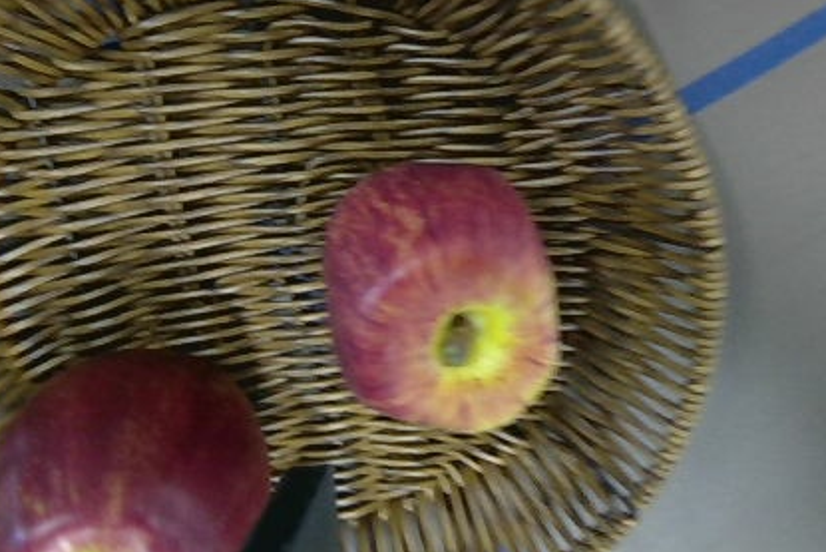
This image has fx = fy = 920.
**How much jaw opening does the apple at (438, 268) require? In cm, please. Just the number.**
5.7

